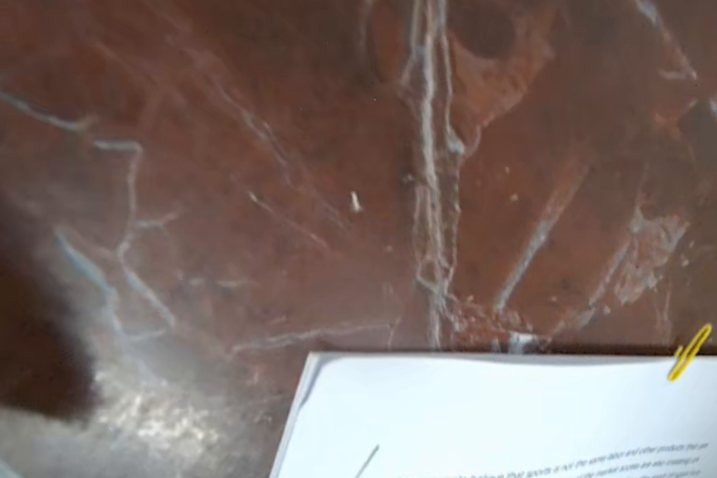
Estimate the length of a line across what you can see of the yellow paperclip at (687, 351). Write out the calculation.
Real span ≈ 2.1 cm
Edge pixels: (668, 378), (709, 323)
Apparent span = √((709 − 668)² + (378 − 323)²) = 69 px
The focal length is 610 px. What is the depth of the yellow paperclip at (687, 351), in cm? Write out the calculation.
Distance = focal length × real span ÷ apparent span = 610 × 2.1 ÷ 69 = 18.6 cm
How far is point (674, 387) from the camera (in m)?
0.199
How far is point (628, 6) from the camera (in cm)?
12.4
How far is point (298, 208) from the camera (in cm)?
10.9
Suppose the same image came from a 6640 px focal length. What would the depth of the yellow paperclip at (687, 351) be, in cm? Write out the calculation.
Distance = focal length × real span ÷ apparent span = 6640 × 2.1 ÷ 69 = 202.1 cm
